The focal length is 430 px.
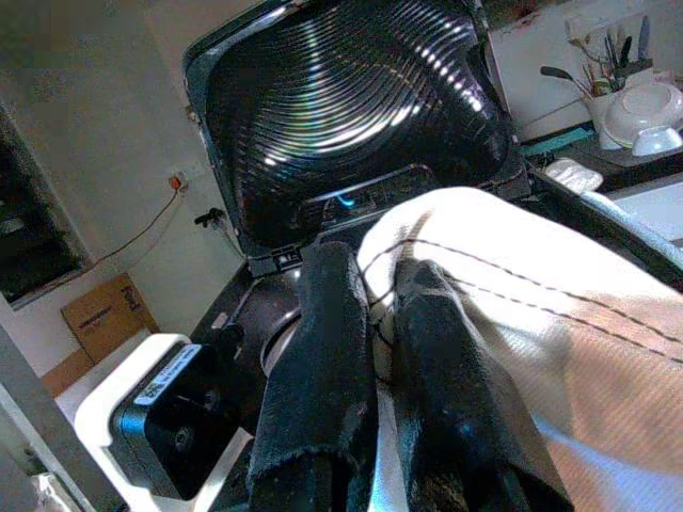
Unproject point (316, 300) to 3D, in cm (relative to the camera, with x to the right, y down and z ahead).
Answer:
(-0.4, 0.9, 7.6)

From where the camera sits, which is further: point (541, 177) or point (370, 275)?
point (541, 177)

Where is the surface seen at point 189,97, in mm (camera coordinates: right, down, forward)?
(-245, -248, 695)

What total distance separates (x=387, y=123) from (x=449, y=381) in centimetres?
61.6

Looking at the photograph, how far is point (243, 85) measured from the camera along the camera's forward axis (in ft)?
2.170

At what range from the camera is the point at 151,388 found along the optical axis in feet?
0.451

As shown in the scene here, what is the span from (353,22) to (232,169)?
28.7 centimetres

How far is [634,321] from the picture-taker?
82 millimetres

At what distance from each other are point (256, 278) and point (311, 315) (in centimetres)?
65.4

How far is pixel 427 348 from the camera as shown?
0.221ft

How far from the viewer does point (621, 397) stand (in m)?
0.078

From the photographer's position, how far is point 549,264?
0.295ft

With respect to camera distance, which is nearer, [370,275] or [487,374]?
[487,374]

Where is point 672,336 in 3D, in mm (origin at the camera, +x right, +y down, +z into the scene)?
(60, 16, 78)

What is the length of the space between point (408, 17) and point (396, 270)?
0.607 meters

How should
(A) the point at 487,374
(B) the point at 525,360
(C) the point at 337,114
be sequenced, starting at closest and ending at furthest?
(A) the point at 487,374, (B) the point at 525,360, (C) the point at 337,114

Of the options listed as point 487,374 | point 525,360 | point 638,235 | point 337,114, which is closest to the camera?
point 487,374

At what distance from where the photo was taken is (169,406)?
13.4 centimetres

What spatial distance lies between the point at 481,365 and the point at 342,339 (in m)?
0.021

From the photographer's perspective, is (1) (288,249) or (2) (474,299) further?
(1) (288,249)

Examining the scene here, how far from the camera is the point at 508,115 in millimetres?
627

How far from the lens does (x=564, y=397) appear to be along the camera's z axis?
83 millimetres

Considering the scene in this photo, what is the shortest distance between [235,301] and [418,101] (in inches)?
15.84
